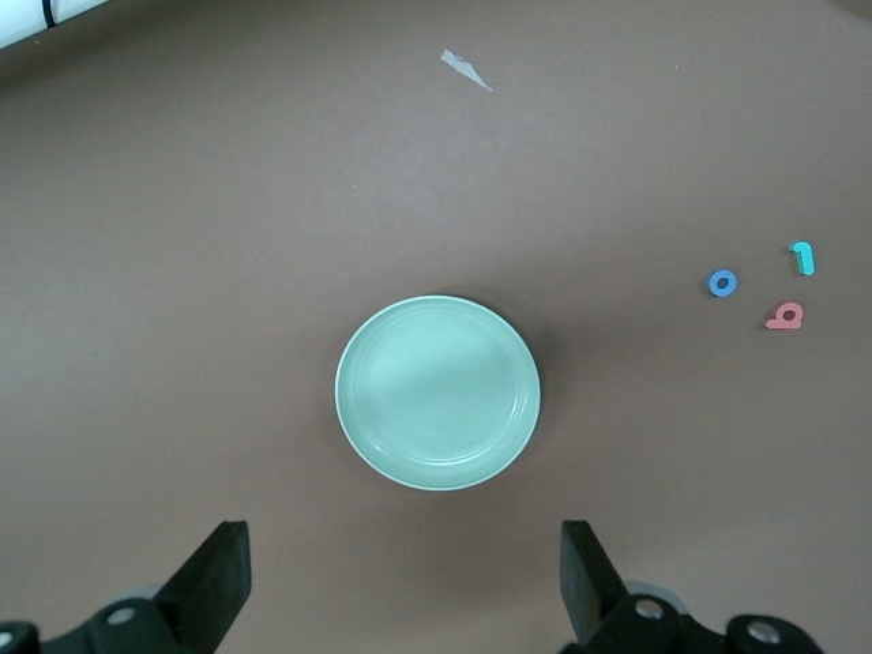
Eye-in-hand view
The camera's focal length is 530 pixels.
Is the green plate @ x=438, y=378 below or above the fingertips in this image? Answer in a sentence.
The green plate @ x=438, y=378 appears above the fingertips in the image.

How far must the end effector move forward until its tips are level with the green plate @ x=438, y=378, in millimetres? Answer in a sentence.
The forward offset of the green plate @ x=438, y=378 from the gripper's fingertips along the approach axis is 357 mm.

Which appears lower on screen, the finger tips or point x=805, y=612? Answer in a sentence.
Point x=805, y=612 is lower in the photo.

